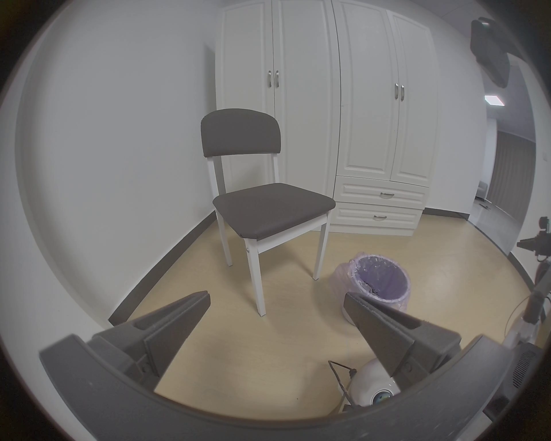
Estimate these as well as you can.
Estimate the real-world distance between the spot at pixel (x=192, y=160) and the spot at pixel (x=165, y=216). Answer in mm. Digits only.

465

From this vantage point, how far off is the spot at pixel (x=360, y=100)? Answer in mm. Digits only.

660

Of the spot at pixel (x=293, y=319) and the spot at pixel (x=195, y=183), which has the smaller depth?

spot at pixel (x=293, y=319)

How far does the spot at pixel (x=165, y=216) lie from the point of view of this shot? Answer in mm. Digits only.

774

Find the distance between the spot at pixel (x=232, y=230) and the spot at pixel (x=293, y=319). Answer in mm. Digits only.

832

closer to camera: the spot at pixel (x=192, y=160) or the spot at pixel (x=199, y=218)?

spot at pixel (x=192, y=160)

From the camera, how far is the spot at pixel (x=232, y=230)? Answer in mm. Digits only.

1188

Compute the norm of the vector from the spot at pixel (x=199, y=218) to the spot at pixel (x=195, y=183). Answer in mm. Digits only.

278

